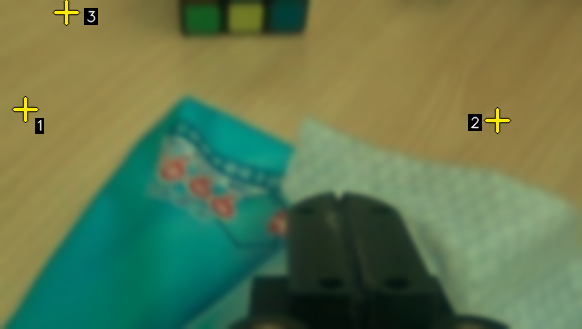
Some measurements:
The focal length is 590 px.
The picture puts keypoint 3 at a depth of 0.27 m.
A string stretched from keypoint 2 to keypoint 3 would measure 0.20 m.
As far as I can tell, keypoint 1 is 0.23 m from the camera.
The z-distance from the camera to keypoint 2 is 0.26 m.
